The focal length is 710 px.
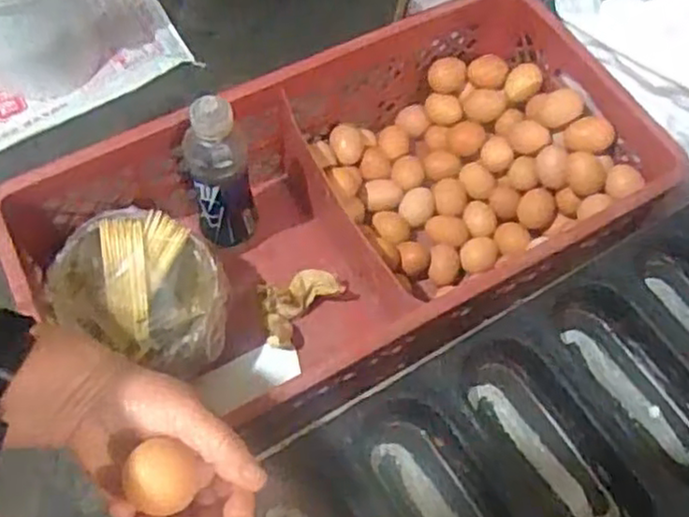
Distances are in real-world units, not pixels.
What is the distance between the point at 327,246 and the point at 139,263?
219mm

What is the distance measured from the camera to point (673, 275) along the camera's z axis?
2.119ft

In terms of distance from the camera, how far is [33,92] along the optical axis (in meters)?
1.616

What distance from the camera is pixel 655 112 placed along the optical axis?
0.776 metres

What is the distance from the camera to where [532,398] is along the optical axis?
1.877 ft

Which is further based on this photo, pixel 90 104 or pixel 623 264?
pixel 90 104

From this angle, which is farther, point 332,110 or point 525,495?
point 332,110

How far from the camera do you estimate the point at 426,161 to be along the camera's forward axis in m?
0.886

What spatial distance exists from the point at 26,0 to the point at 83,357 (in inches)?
47.83

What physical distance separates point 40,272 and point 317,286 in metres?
0.291

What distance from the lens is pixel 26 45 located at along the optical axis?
144.0 cm

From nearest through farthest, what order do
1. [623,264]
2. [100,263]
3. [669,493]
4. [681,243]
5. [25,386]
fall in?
[25,386], [669,493], [623,264], [681,243], [100,263]

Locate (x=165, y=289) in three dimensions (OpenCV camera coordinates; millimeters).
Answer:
(-192, 34, 756)

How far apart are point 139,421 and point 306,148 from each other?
1.615ft

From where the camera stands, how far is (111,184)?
0.760 meters

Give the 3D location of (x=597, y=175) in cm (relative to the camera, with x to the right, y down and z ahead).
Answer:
(28.3, -9.3, 79.0)

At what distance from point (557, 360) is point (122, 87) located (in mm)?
1356

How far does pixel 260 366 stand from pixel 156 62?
3.612ft

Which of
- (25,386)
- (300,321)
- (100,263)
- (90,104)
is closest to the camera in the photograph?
(25,386)

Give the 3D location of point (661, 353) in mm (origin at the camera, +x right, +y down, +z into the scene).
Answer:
(264, 79, 592)

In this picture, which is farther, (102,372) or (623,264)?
(623,264)

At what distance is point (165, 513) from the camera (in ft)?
1.223

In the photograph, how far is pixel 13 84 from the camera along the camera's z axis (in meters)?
1.593
